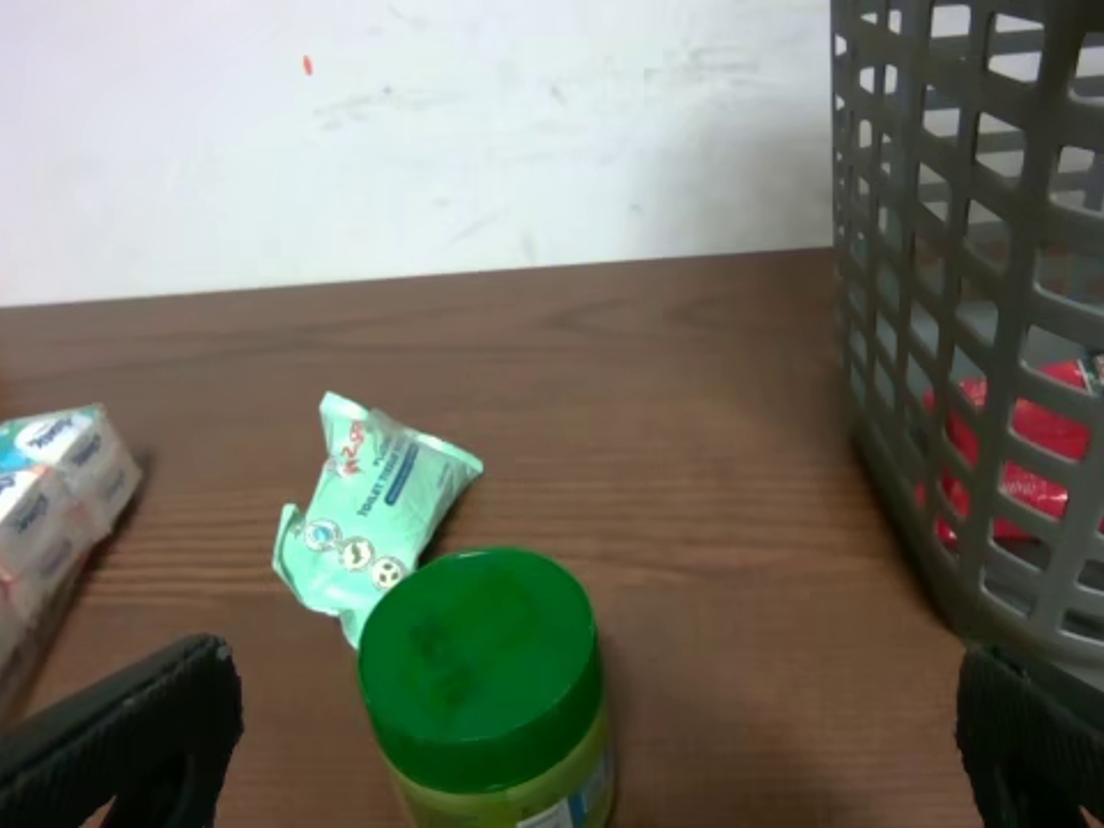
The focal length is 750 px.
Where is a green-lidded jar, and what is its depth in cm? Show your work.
Pixel: (479, 647)
Edge pixels: (366, 704), (602, 683)
Size in pixels = sqrt((602 - 366)^2 + (704 - 683)^2) = 237 px
Real size ≈ 6.2 cm
Distance from the camera = focal length * real size / size in pixels = 750 * 6.2 / 237 = 19.6 cm
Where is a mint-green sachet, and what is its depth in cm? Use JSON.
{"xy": [396, 474], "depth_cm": 33.7}
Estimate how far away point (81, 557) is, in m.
0.35
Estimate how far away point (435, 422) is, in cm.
44.3
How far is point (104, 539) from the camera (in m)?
0.38
